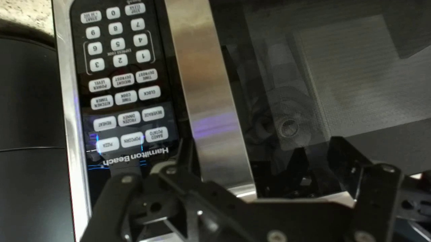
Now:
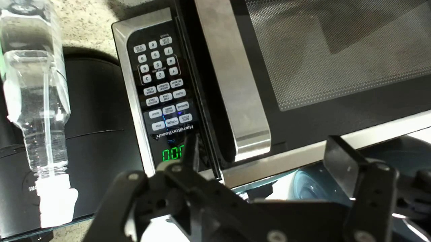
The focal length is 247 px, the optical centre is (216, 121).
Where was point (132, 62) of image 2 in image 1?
[75, 37]
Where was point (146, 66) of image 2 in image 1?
[98, 44]
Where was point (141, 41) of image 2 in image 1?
[95, 6]
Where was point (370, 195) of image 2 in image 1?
on the gripper
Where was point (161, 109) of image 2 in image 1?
[115, 116]
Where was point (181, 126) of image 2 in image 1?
[148, 147]
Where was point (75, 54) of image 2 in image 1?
[6, 32]
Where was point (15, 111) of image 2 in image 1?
out of view
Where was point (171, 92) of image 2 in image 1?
[136, 90]
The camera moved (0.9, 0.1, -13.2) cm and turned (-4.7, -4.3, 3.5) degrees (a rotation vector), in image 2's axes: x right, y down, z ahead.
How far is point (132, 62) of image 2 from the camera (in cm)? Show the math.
In image 1: (75, 37)
Lens distortion: small
With the camera's turn undone = (75, 37) rotated by (4.7, 4.3, -3.5) degrees = (90, 26)
Parallax in x = 90 - 132 = -42 px
Pixels from centre = 90 - 216 = -126 px
Depth = (focal length × move right - pixels from centre × move ahead) / parallax = (247 × 0.9 - (-126) × (-13.2)) / (-42) = (222.3 - 1663.2) / (-42) = -1440.9 / (-42) = 34.3 cm
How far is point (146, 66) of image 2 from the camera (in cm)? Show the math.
In image 1: (98, 44)
Lens distortion: small
With the camera's turn undone = (98, 44) rotated by (4.7, 4.3, -3.5) degrees = (112, 31)
Parallax in y = 31 - 66 = -35 px
Pixels from centre = 31 - 121 = -90 px
Depth = (focal length × move down - pixels from centre × move ahead) / parallax = (247 × 0.1 - (-90) × (-13.2)) / (-35) = (24.7 - 1188) / (-35) = -1163.3 / (-35) = 33.2 cm
